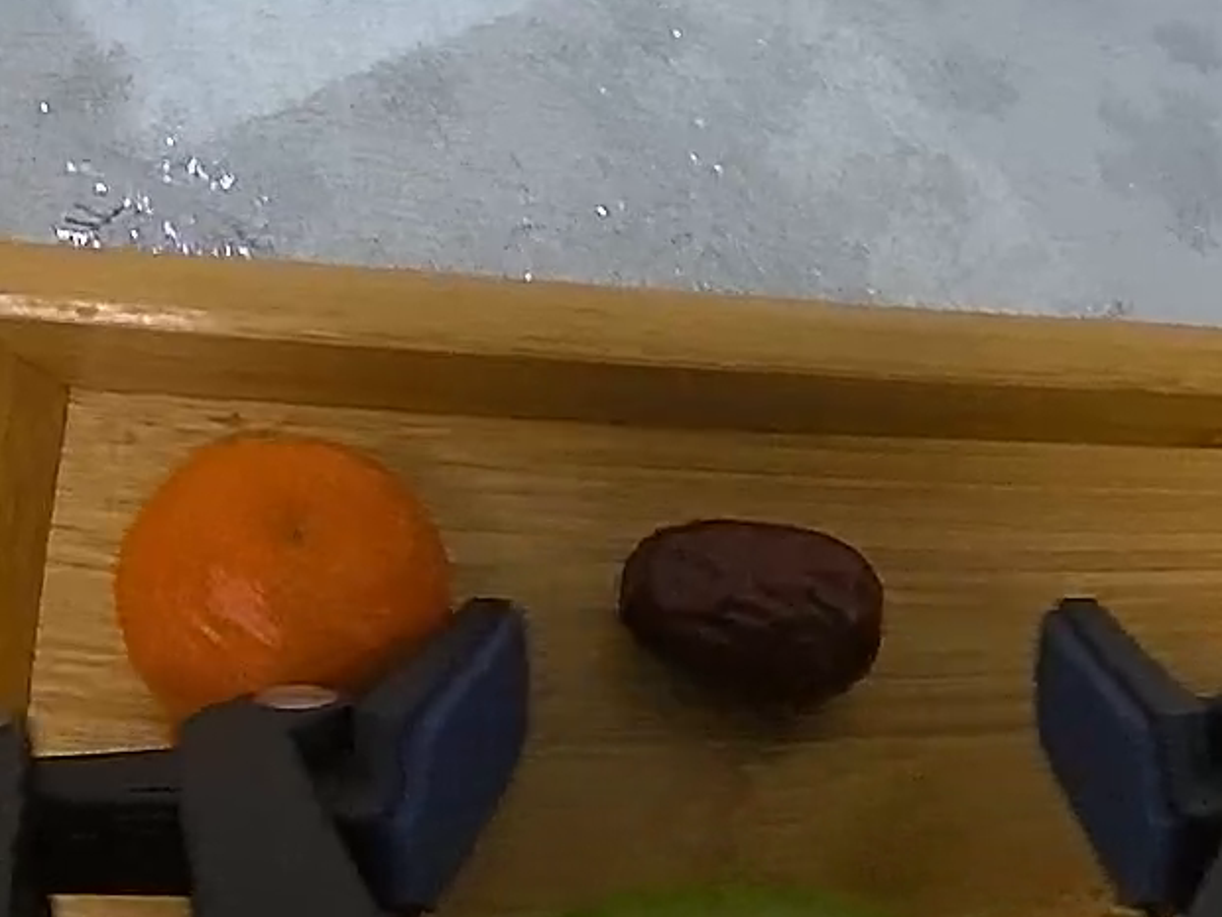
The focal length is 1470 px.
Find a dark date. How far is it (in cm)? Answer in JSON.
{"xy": [752, 612], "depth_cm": 16.9}
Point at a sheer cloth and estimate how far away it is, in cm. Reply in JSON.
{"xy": [801, 18], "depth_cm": 27.7}
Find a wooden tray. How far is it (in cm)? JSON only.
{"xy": [801, 343], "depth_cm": 19.5}
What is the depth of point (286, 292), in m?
0.177
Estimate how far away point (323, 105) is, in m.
0.230
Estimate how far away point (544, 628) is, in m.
0.177
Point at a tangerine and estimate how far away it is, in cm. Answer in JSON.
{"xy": [284, 563], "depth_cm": 14.4}
